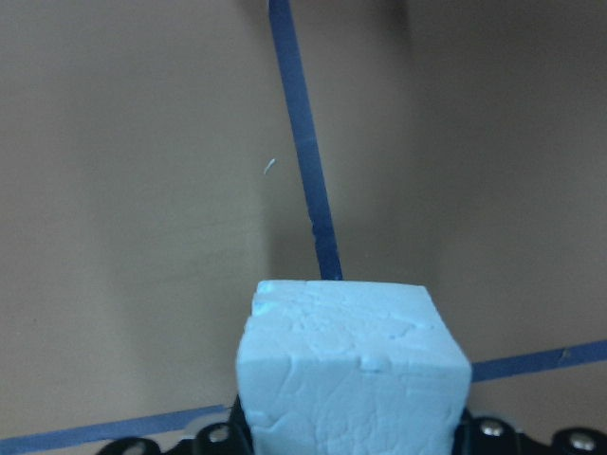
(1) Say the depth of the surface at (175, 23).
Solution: Maybe 189 mm.
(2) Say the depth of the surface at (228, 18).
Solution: Maybe 188 mm.
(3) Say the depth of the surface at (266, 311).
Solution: Maybe 132 mm.
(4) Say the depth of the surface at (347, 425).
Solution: Maybe 112 mm.
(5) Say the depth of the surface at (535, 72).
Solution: Maybe 188 mm.
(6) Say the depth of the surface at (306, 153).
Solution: Maybe 197 mm.
